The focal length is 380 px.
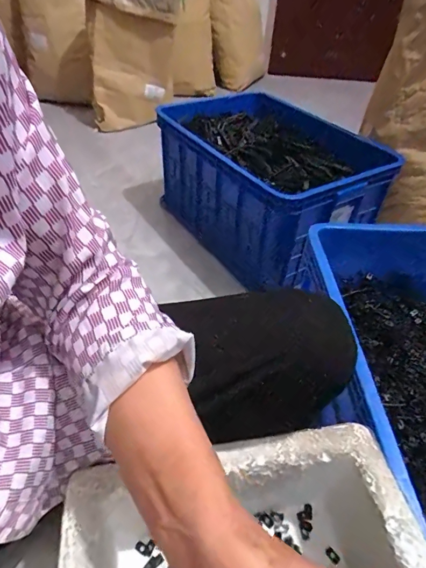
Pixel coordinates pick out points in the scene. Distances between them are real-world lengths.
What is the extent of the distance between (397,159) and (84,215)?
0.90m

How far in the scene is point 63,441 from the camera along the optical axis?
0.34 m

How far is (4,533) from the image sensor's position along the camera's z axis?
0.907ft

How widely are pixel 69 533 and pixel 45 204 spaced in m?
0.25

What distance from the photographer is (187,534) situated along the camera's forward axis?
0.20m

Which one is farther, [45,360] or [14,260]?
[45,360]

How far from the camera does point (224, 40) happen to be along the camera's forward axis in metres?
1.93

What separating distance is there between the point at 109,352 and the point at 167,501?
104mm

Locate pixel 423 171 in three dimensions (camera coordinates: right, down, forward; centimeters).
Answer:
(52.5, -28.0, 96.1)

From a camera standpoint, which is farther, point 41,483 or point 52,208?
point 41,483

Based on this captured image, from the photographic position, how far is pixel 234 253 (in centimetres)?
102.0

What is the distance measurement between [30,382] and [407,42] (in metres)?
1.05

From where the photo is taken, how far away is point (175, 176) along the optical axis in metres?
1.11

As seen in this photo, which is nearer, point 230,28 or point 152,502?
point 152,502

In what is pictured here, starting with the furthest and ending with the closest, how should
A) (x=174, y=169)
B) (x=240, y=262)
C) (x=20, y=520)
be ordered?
(x=174, y=169) > (x=240, y=262) > (x=20, y=520)

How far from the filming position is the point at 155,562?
0.38 meters

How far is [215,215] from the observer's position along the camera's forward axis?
1032 mm

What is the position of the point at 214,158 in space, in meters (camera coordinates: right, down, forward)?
(0.005, -0.301, 0.927)

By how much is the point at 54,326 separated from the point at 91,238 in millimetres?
77

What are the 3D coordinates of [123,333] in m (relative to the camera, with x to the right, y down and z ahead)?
(-0.065, 0.036, 0.281)

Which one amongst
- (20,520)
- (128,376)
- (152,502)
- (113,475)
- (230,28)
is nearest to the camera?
(152,502)

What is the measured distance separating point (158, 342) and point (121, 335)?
0.096ft

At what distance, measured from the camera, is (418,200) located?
108.4cm
